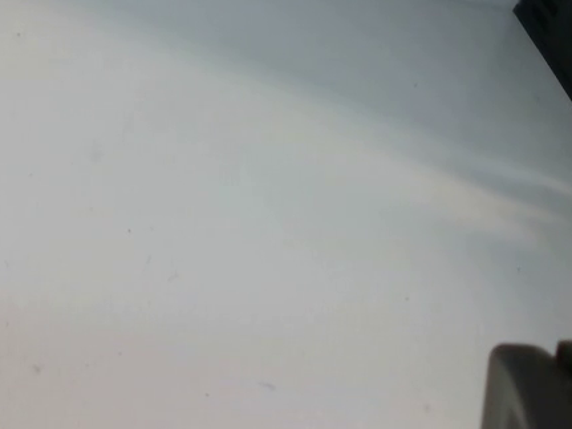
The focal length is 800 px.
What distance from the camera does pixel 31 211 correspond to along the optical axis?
12.97 inches

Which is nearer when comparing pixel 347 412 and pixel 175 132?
pixel 347 412

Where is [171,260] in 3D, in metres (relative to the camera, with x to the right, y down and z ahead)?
(-0.047, 0.019, 0.330)

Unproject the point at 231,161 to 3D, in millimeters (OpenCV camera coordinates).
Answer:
(-27, -26, 392)

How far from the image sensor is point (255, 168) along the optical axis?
392 mm

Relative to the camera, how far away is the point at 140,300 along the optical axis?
12.21 inches

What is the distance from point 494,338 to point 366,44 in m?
0.241

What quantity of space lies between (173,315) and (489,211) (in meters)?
0.187

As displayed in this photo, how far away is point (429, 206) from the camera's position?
16.03 inches

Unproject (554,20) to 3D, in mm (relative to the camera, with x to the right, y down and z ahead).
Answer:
(183, -134, 565)

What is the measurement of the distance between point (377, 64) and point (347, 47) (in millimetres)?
23

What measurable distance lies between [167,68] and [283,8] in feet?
0.403

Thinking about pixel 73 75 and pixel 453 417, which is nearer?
pixel 453 417

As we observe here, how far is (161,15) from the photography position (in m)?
0.481

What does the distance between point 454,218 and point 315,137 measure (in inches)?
3.28

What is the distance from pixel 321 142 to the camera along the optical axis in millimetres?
425

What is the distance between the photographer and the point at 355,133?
440 mm

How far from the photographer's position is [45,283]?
0.995ft

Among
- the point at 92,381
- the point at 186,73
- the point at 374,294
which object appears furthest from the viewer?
the point at 186,73

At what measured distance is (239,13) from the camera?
1.666 feet

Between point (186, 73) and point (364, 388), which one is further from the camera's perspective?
point (186, 73)

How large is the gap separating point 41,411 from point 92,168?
12.9 centimetres

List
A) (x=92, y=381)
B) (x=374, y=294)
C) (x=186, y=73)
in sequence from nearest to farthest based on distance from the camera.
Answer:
(x=92, y=381), (x=374, y=294), (x=186, y=73)
